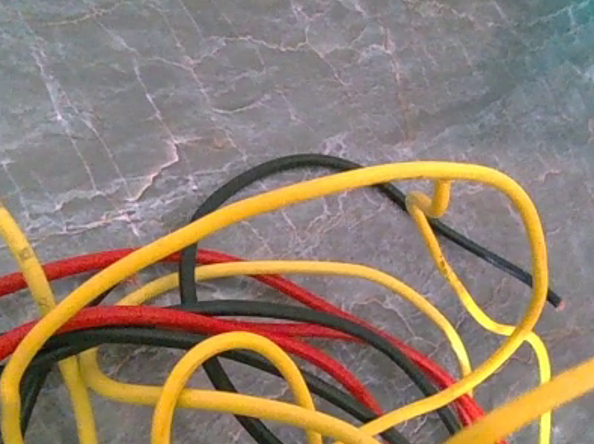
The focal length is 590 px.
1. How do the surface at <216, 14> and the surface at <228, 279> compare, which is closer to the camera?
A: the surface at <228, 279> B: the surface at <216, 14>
A
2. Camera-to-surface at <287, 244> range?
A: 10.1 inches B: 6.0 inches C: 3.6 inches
B
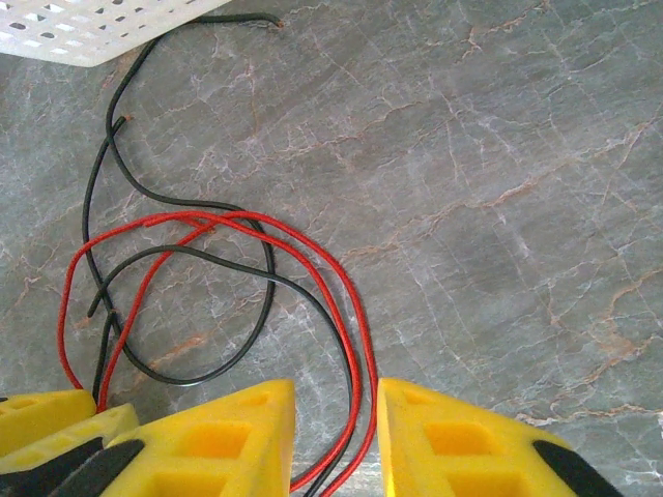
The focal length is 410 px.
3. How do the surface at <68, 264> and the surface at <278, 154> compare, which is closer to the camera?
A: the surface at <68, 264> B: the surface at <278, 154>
B
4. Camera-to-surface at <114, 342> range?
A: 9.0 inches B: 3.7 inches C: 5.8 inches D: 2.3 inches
A
